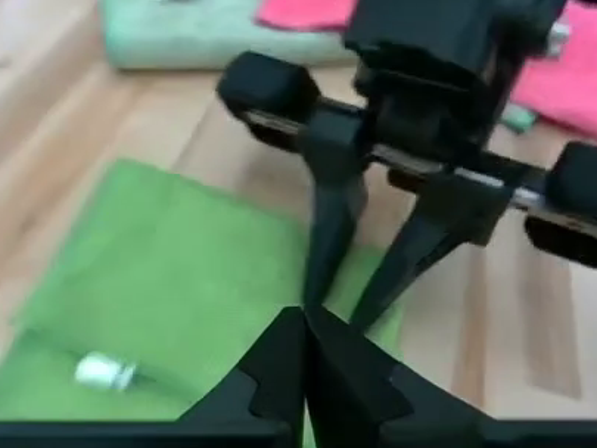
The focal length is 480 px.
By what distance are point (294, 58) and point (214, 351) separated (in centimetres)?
22.6

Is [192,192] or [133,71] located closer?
[192,192]

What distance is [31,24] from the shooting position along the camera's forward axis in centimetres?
34.1

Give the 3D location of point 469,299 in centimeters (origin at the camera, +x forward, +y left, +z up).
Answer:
(24.2, -8.4, -3.8)

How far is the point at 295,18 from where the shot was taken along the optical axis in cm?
34.9

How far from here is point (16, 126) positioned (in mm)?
274

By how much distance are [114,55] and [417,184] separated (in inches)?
8.55

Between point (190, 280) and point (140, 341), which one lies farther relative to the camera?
point (190, 280)

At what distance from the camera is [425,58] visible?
0.552 ft

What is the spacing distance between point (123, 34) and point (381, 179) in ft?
0.634

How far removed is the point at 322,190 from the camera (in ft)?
0.728

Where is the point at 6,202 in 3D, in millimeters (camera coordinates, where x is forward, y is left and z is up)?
(238, 154, 12)

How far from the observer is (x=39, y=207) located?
0.240m

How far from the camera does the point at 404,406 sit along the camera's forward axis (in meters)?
0.062

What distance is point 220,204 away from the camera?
0.846 feet

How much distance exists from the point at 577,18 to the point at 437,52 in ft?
1.074

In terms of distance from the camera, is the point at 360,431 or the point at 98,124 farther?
the point at 98,124
